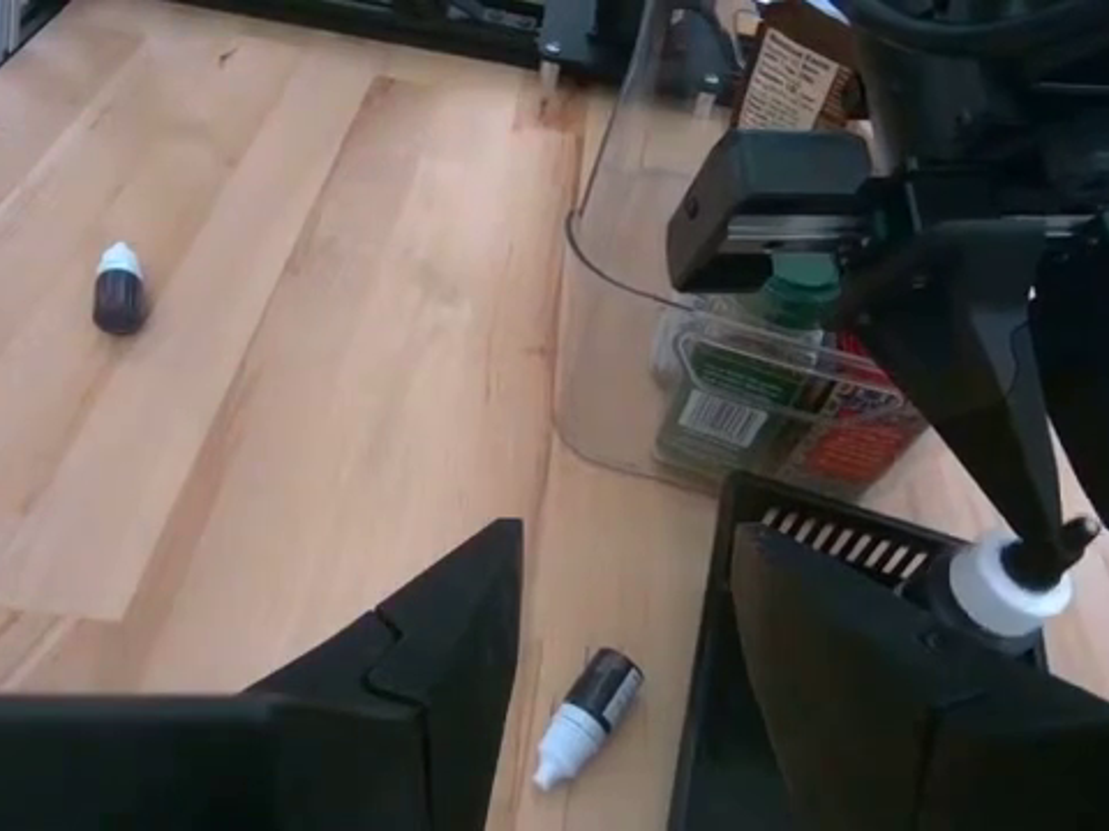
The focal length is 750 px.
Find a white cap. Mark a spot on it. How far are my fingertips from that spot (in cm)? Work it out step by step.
Where the fingertips would meet: at (646, 547), depth: about 10.9 cm
White cap: at (571, 739), depth: about 24.1 cm
Forward = object depth - fingertip depth = 24.1 - 10.9 = 13.2 cm
Right of the fingertips: about -1.1 cm
Down from the fingertips: about 8.5 cm
Distance = sqrt(forward^2 + right^2 + down^2) = sqrt(13.2^2 + (-1.1)^2 + 8.5^2) = 15.7 cm
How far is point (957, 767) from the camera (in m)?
0.06
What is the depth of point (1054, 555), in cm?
18.9
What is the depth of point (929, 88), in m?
0.20
